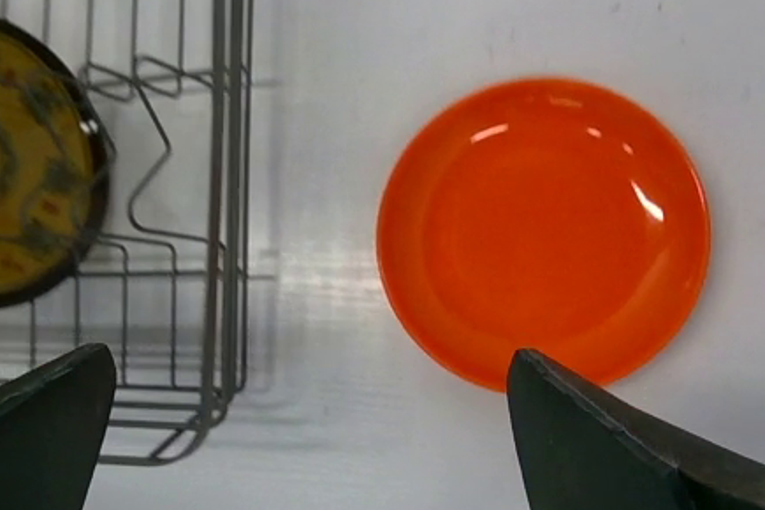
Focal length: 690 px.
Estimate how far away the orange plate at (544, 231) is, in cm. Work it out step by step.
Actual span ≈ 15.3 cm
Edges: (376, 242), (711, 224)
Span in pixels = √((711 - 376)² + (242 - 224)²) = 335 px
Depth = focal length · actual span / span in pixels = 690 · 15.3 / 335 = 31.5 cm
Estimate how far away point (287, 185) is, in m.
0.38
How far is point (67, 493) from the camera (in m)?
0.12
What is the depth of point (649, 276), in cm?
31.7
